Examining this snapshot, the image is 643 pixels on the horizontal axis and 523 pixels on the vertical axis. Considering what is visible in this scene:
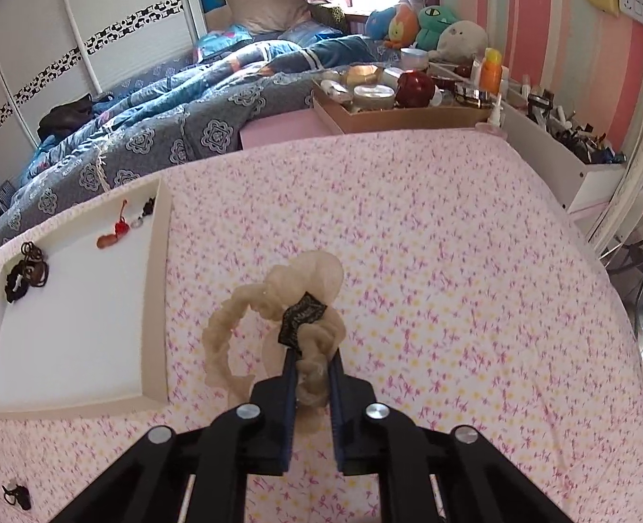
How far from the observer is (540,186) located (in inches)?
11.18

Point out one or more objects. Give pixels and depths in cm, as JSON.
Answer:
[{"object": "white tray", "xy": [73, 319], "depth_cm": 21.4}, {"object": "bed", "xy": [451, 263], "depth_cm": 22.6}, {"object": "beige scrunchie", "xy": [276, 300], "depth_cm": 13.8}]

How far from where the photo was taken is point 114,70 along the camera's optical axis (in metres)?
1.595

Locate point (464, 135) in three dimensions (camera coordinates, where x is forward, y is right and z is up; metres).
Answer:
(0.353, 0.205, 0.182)

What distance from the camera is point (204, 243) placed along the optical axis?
260mm

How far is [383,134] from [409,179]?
102mm

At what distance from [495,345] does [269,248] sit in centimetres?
20.0

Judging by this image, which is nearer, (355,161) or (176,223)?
(176,223)

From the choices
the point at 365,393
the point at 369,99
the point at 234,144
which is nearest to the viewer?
the point at 365,393

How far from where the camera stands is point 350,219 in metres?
0.264

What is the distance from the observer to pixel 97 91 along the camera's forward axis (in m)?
1.637

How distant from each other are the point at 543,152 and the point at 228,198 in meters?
0.527

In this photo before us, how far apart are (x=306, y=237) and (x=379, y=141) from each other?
18.3cm

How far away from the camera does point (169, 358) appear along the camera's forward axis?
0.191 metres

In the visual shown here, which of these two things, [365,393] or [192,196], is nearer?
[365,393]

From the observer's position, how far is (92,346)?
7.71 inches

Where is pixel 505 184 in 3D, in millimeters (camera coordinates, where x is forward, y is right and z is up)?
(285, 216, 94)

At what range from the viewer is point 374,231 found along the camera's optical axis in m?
0.252
